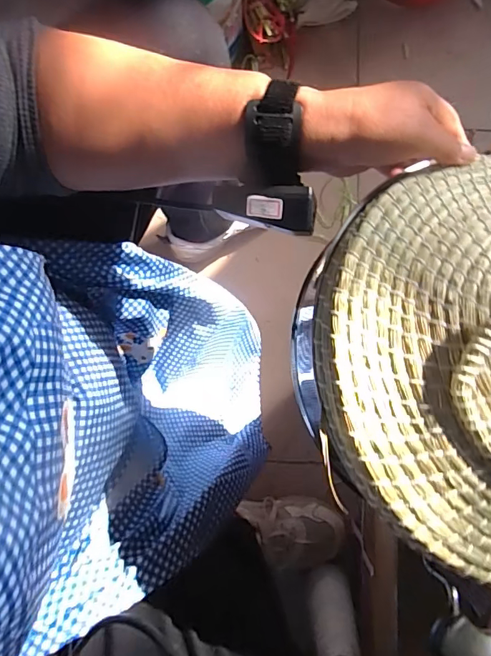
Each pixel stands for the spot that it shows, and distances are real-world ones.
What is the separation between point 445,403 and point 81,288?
0.315 m

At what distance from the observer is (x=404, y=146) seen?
0.855ft

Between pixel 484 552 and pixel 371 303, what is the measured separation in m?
0.150

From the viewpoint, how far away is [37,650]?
0.349 metres

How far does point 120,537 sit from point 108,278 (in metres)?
0.217

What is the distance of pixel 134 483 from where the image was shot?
438mm

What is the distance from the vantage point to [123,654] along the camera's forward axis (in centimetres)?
34.7

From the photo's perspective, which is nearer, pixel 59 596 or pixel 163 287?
pixel 59 596

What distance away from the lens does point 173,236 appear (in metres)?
0.697

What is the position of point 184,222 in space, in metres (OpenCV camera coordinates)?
(-0.084, -0.156, 0.632)

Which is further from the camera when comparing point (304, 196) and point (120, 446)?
point (120, 446)

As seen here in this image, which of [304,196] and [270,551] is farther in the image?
[270,551]

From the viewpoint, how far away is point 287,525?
0.680 metres

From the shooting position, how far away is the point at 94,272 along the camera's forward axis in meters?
0.411

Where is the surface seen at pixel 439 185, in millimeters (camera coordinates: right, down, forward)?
(133, -98, 280)

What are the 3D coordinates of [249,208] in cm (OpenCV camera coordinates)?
(0.4, -8.3, 29.3)

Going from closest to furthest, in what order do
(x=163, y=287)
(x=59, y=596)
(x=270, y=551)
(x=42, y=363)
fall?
(x=42, y=363)
(x=59, y=596)
(x=163, y=287)
(x=270, y=551)

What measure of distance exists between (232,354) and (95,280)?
0.941ft

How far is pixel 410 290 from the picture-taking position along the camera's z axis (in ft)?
0.840

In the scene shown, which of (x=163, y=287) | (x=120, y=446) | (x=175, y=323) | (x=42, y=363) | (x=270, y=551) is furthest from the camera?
(x=270, y=551)

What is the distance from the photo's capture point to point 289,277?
30.19 inches

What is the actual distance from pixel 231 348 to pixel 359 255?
0.407m

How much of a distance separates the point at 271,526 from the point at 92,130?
574 millimetres
